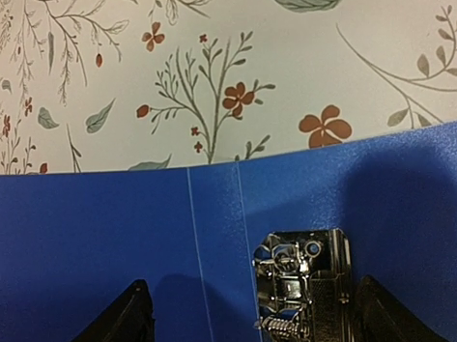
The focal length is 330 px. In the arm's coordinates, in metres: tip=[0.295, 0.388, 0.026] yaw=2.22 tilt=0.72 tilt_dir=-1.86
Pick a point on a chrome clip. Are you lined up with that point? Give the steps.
Chrome clip: at (301, 268)
Where the gripper would land if lowered vertically: (270, 284)
Error right in the picture ≈ 0.011 m
Error up in the picture ≈ 0.007 m
Picture right, in the arm's axes = (cos(yaw), sin(yaw)) = (cos(2.22), sin(2.22)) = (-0.605, 0.797)
Picture up, in the arm's axes = (-sin(yaw), cos(yaw)) = (-0.797, -0.605)
Move = error right × picture right + error up × picture up = 0.011 × (-0.605, 0.797) + 0.007 × (-0.797, -0.605) = (-0.012, 0.005) m
New position = tip + move = (0.295, 0.388) + (-0.012, 0.005) = (0.283, 0.393) m
Distance to move = √((-0.012)² + 0.005²) = 0.013 m
Lined up (within 0.02 m)? 0.013 < 0.02, so yes
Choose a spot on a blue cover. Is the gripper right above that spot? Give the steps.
Blue cover: at (445, 211)
Where the gripper would land if lowered vertically: (270, 284)
Error right in the picture ≈ 0.057 m
Error up in the picture ≈ 0.024 m
Picture right, in the arm's axes = (cos(yaw), sin(yaw)) = (cos(2.22), sin(2.22)) = (-0.605, 0.797)
Picture up, in the arm's axes = (-sin(yaw), cos(yaw)) = (-0.797, -0.605)
Move = error right × picture right + error up × picture up = 0.057 × (-0.605, 0.797) + 0.024 × (-0.797, -0.605) = (-0.054, 0.031) m
New position = tip + move = (0.295, 0.388) + (-0.054, 0.031) = (0.241, 0.419) m
Distance to move = √((-0.054)² + 0.031²) = 0.062 m
Lined up (within 0.02 m)? 0.062 ≥ 0.02, so no
